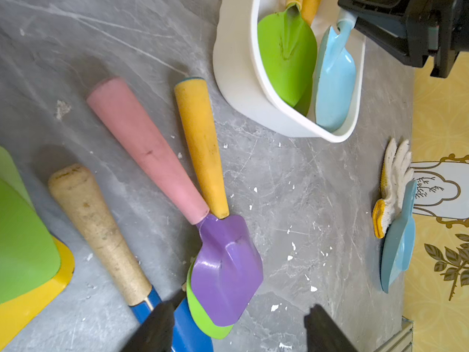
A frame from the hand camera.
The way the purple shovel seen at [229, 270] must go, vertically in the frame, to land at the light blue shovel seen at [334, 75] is up.
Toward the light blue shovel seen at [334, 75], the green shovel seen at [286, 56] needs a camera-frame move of 51 mm right, 13 mm down and 10 mm forward.
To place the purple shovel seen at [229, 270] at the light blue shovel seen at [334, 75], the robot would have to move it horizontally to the right in the image.
